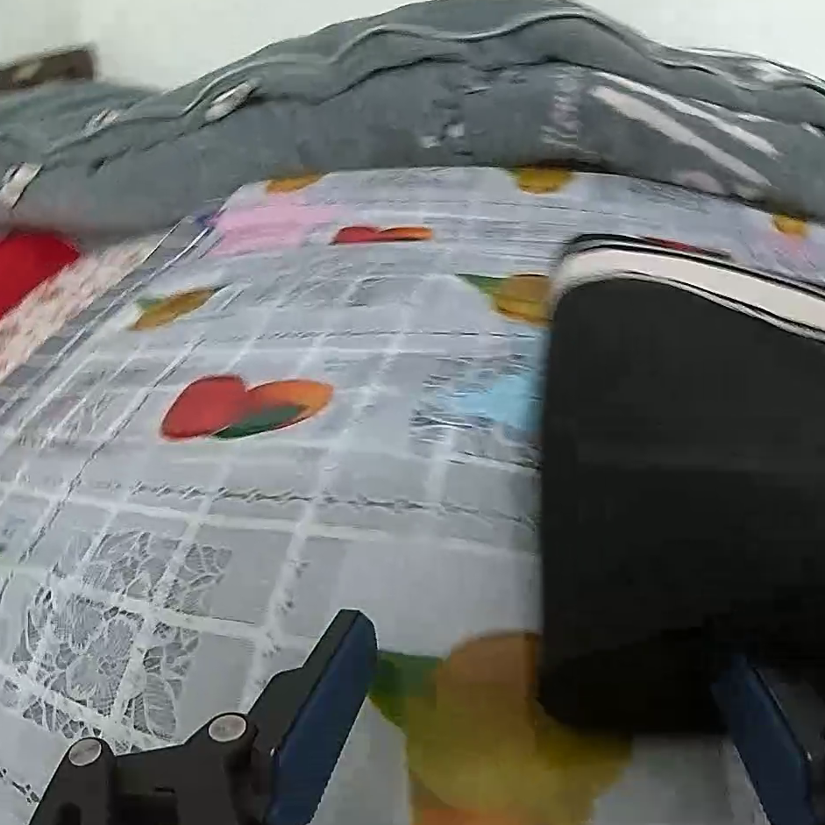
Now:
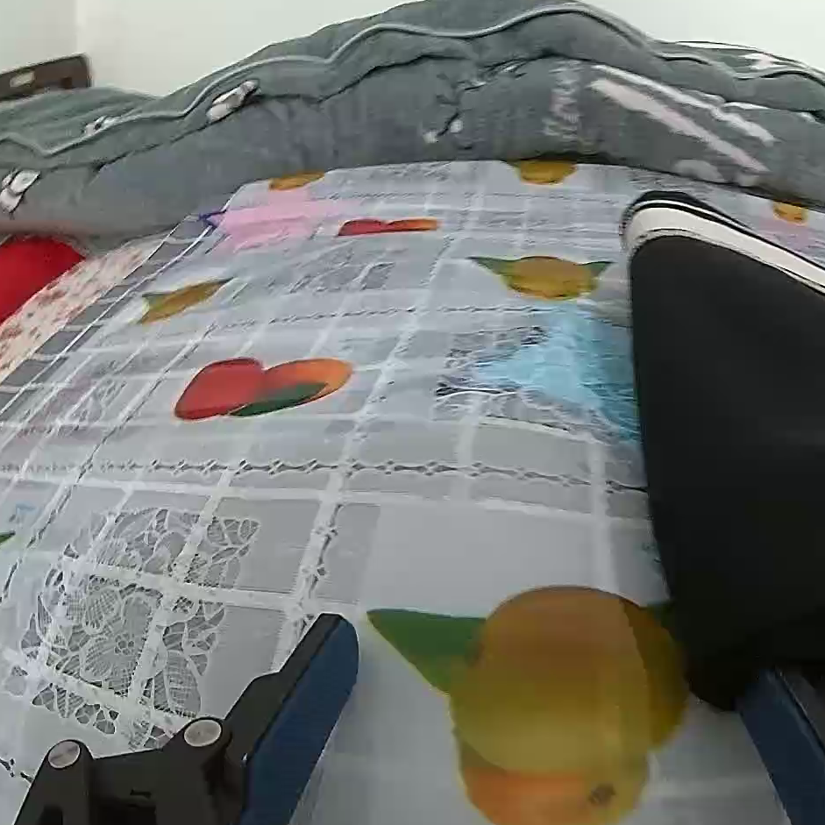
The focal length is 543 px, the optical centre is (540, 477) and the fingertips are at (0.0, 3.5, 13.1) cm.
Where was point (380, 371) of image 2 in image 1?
[361, 396]
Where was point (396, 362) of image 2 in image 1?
[377, 387]
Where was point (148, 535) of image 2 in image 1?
[131, 558]
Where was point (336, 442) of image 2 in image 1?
[311, 472]
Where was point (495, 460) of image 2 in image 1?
[463, 499]
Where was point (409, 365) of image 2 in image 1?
[390, 390]
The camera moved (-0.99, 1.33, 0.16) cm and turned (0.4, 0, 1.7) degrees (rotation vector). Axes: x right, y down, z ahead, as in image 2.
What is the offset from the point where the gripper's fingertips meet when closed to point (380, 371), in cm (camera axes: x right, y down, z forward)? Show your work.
Match in image 1: (361, 396)
Lens distortion: small
With the camera's turn undone = (361, 396) rotated by (-0.4, 0, -1.7) degrees = (359, 405)
Parallax in y = 405 - 371 = 34 px
Pixels from centre = 405 - 477 = -72 px
Depth = (focal length * move down - pixels from centre * move ahead) / parallax = (543 * 1.33 - (-72) * 0.16) / 34 = (722.19 - (-11.52)) / 34 = 733.71 / 34 = 21.6 cm
Right of the camera ≈ -6.6 cm
Down from the camera ≈ -4.4 cm
From the fingertips = (right, down, depth) - fingertips = (-6.6, -4.4, 21.6) - (0.0, 3.5, 13.1) = (-6.6, -7.9, 8.5) cm
Between the fingers? no
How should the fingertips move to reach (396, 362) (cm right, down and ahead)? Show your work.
Match in image 1: (377, 387)
Lens distortion: small
With the camera's turn undone = (377, 387) rotated by (-0.4, 0, -1.7) degrees = (375, 396)
Parallax in y = 396 - 362 = 34 px
Pixels from centre = 396 - 477 = -81 px
Depth = (focal length * move down - pixels from centre * move ahead) / parallax = (543 * 1.33 - (-81) * 0.16) / 34 = (722.19 - (-12.96)) / 34 = 735.15 / 34 = 21.6 cm
Right of the camera ≈ -6.0 cm
Down from the camera ≈ -4.8 cm
From the fingertips = (right, down, depth) - fingertips = (-6.0, -4.8, 21.6) - (0.0, 3.5, 13.1) = (-6.0, -8.3, 8.5) cm
Between the fingers? no
